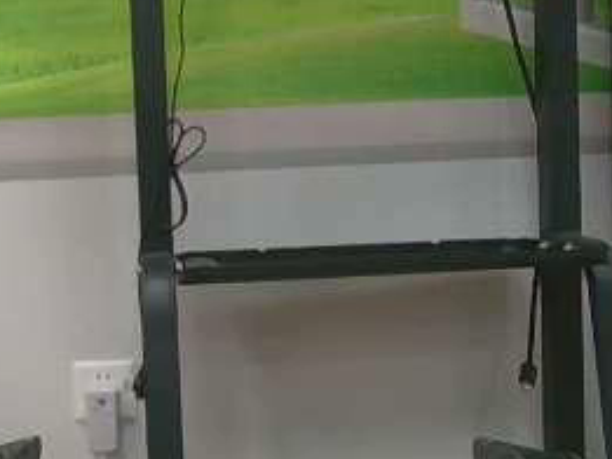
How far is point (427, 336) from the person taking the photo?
132.5 cm

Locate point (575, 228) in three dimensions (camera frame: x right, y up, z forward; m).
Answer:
(0.341, 0.001, 1.214)

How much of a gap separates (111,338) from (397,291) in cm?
40.5

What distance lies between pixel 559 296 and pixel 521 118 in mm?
265

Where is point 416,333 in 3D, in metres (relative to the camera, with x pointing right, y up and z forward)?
(0.153, -0.148, 1.323)

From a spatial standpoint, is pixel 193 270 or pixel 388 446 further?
pixel 388 446

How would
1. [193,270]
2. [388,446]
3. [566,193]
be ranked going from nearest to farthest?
[193,270] → [566,193] → [388,446]

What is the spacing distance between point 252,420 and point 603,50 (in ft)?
2.348

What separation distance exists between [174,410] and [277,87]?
0.498 m

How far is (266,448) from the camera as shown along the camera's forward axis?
1305 millimetres

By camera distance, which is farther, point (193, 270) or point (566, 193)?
point (566, 193)

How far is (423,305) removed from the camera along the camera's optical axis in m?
1.322

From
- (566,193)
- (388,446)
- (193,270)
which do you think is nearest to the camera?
(193,270)

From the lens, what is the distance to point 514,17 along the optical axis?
131.7 centimetres

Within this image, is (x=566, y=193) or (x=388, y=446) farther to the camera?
(x=388, y=446)

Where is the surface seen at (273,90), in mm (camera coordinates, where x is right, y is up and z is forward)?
(-48, 193, 1282)

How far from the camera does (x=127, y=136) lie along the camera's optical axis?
126.0 cm

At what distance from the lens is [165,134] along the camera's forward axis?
1124 mm

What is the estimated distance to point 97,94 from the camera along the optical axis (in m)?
1.252

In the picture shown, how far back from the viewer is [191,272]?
3.226 ft

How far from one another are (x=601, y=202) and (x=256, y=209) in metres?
0.483

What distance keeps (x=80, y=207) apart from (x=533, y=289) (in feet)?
2.036

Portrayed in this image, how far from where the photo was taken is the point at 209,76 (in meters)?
1.271
